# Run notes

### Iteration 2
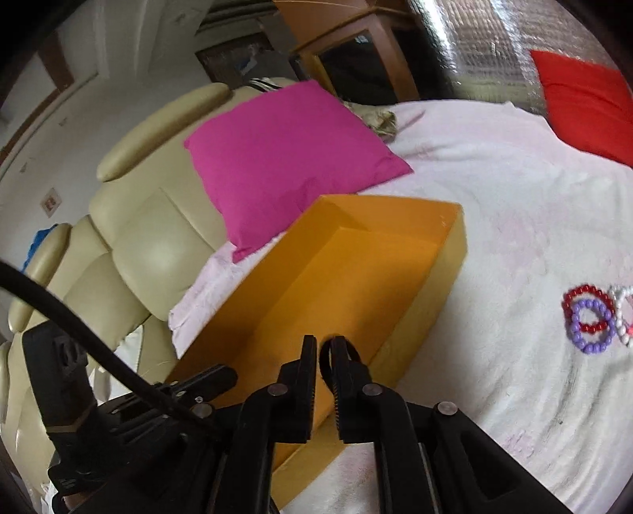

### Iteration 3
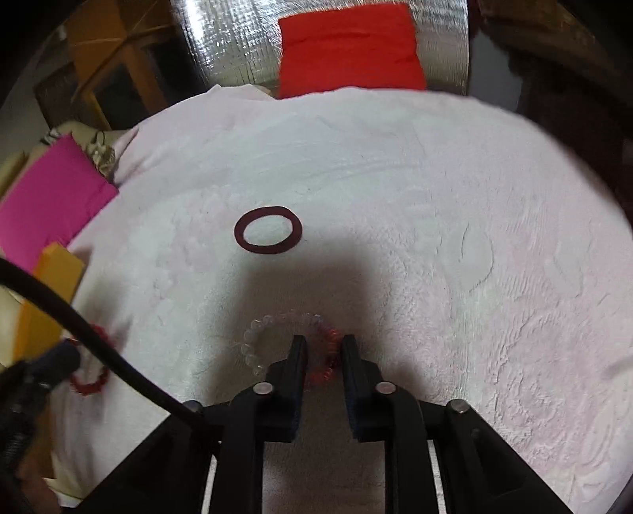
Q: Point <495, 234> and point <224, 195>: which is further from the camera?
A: point <224, 195>
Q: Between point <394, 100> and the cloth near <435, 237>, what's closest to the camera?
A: the cloth near <435, 237>
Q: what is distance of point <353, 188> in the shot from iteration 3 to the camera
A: about 19.4 cm
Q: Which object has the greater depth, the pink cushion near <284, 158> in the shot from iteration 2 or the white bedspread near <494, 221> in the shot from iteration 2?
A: the pink cushion
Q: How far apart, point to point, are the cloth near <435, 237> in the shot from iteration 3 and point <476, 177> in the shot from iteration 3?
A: about 10.3 cm
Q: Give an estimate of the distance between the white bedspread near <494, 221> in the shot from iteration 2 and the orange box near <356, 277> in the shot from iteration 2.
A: about 19.4 cm
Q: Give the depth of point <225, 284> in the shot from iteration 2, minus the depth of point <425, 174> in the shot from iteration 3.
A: 23.3 cm
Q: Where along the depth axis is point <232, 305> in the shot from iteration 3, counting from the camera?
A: about 15.5 cm
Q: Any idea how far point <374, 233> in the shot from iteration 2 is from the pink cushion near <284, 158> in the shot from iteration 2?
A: about 22.8 cm
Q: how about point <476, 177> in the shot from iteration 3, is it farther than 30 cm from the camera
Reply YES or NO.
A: NO
